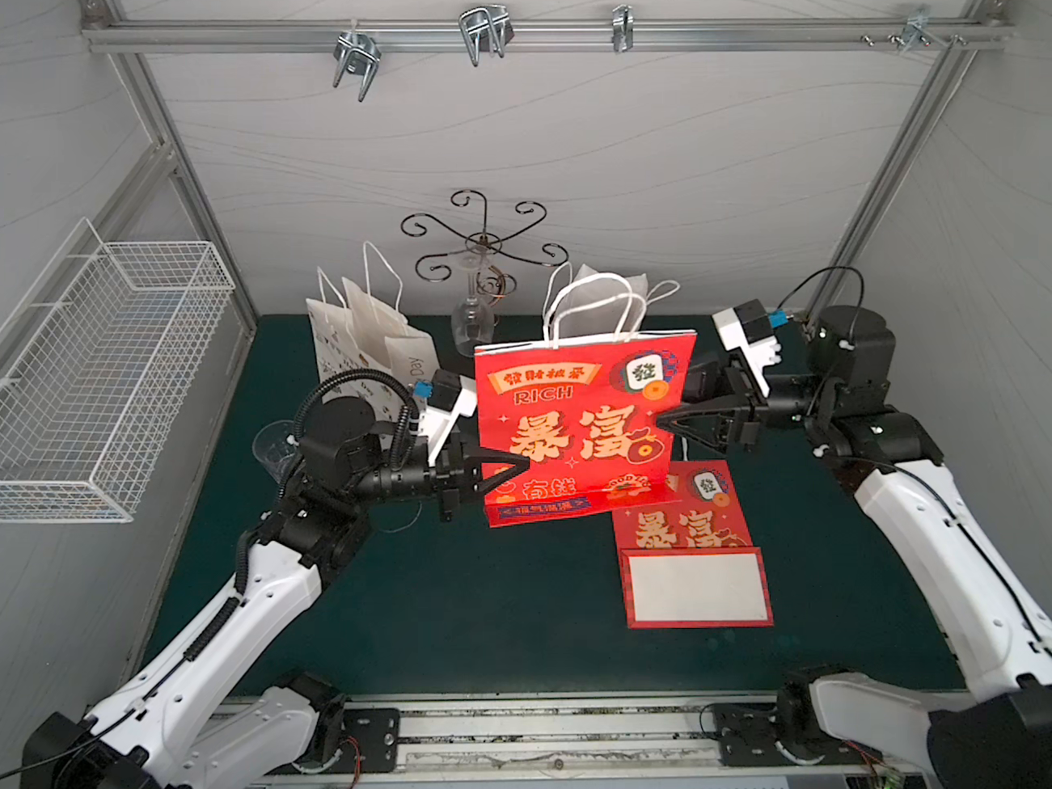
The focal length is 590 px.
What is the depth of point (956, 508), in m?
0.48
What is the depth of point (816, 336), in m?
0.58
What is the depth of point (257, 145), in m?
0.97
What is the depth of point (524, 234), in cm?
92.1
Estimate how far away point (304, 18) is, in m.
0.82
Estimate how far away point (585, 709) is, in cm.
78.3
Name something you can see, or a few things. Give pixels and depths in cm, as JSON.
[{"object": "aluminium base rail", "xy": [699, 739], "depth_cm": 76.1}, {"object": "black metal cup tree", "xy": [483, 249], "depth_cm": 88.9}, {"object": "aluminium top rail", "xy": [98, 35], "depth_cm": 78.3}]
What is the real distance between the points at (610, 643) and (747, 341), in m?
0.50
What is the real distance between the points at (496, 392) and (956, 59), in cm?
85.3
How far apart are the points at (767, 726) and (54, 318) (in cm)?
100.7
